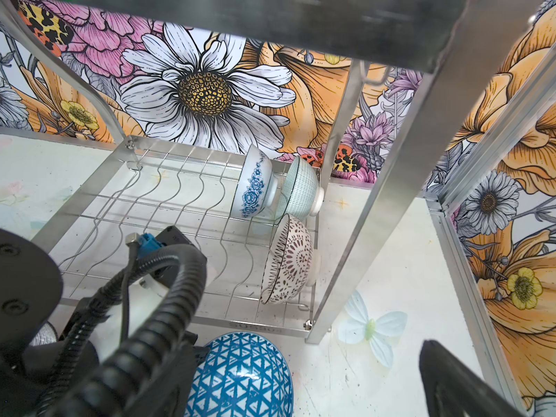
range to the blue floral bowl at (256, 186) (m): 0.34
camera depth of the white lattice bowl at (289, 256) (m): 0.26
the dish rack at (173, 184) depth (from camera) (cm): 47
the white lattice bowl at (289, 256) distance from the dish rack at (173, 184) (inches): 13
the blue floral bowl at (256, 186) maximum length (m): 0.09
